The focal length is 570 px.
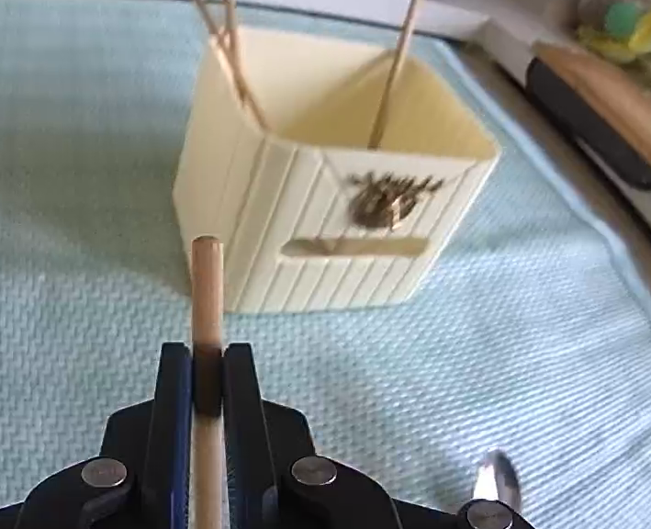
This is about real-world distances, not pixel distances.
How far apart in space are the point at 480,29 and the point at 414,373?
2.166ft

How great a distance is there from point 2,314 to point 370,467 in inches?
8.60

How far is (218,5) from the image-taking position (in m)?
0.636

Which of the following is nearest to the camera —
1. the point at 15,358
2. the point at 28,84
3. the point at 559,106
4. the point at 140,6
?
the point at 15,358

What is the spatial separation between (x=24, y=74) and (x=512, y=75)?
669mm

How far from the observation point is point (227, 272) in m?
0.312

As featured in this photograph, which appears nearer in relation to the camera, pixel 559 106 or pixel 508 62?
pixel 559 106

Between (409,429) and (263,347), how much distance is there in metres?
0.099

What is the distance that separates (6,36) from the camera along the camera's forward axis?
458mm

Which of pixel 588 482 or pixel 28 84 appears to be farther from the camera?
pixel 28 84

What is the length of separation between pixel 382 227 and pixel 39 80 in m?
0.328

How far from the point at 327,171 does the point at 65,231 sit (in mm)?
177

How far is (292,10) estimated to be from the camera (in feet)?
2.241

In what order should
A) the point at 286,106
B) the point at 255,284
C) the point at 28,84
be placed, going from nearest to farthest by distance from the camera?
the point at 255,284, the point at 286,106, the point at 28,84

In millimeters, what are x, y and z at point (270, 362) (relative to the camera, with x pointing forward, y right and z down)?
(326, -31, 57)

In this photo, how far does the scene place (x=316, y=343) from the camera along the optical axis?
1.134ft

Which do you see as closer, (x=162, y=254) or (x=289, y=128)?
(x=162, y=254)

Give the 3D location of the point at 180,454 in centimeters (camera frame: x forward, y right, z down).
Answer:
(8.0, -2.1, 2.9)

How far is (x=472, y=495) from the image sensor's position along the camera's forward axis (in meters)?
0.292

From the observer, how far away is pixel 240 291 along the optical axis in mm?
322

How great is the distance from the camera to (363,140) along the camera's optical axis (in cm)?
40.7

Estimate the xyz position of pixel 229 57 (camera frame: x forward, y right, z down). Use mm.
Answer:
(312, -53, -120)

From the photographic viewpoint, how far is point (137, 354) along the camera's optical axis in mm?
294
